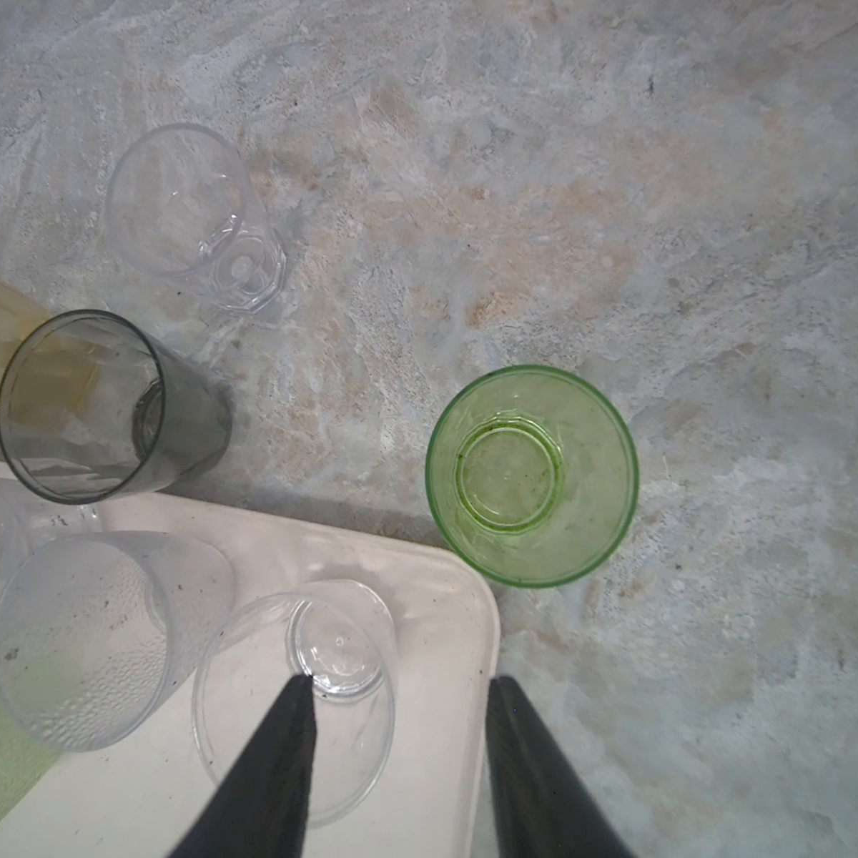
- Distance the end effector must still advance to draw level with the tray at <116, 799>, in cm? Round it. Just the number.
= 8
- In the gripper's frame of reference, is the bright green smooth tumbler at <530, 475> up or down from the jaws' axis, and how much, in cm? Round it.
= down 4
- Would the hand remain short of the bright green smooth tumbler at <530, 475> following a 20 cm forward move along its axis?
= nope
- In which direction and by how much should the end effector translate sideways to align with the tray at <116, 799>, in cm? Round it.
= left 15
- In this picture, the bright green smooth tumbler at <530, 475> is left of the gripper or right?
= right
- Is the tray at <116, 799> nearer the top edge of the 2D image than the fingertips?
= nope
